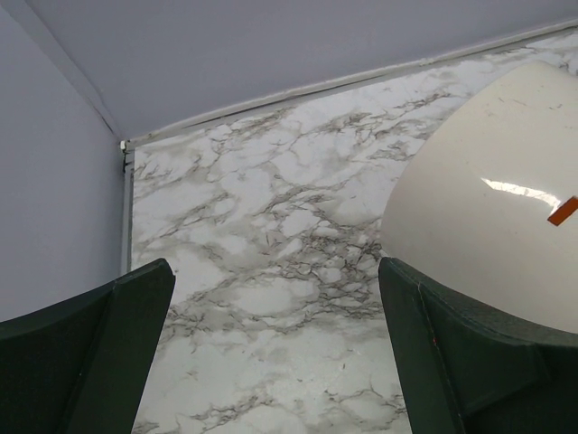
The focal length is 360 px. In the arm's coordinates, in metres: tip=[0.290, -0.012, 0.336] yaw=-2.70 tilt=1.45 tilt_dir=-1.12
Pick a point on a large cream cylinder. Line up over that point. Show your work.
Large cream cylinder: at (472, 202)
Going straight down, the gripper lands at: (325, 382)
Gap right in the picture ~ 0.127 m
Gap up in the picture ~ 0.082 m
Picture right, in the arm's axes = (cos(yaw), sin(yaw)) = (cos(-2.70), sin(-2.70)) = (-0.904, -0.427)
Picture up, in the arm's axes = (-sin(yaw), cos(yaw)) = (0.427, -0.904)
Move = gap right * picture right + gap up * picture up = 0.127 * (-0.904, -0.427) + 0.082 * (0.427, -0.904) = (-0.080, -0.128) m
Goal = tip + move = (0.290, -0.012) + (-0.080, -0.128) = (0.210, -0.140) m
Distance to move = sqrt((-0.080)**2 + (-0.128)**2) = 0.151 m
Lined up to begin with (within 0.02 m)? 0.151 >= 0.02, so no
